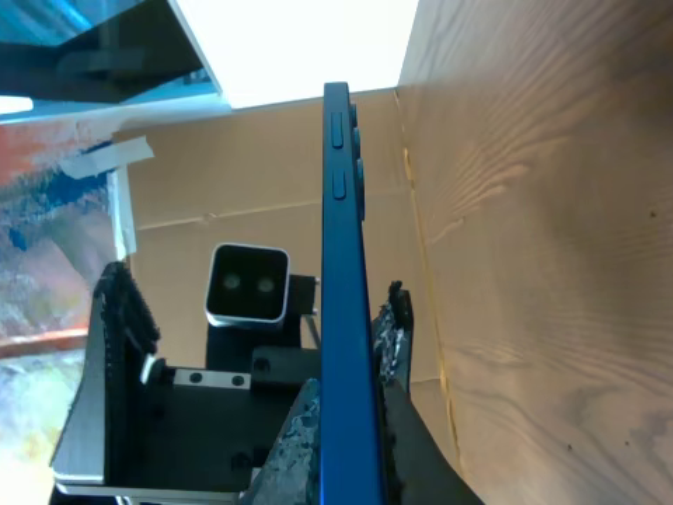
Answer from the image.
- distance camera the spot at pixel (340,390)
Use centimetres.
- 6.8 cm
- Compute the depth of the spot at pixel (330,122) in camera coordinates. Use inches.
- 4.7 in
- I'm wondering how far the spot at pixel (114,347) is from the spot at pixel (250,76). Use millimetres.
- 774 mm
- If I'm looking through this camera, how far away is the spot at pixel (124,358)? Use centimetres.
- 16.5 cm
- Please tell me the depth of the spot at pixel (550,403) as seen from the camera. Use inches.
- 16.9 in
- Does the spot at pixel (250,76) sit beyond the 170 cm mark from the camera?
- No
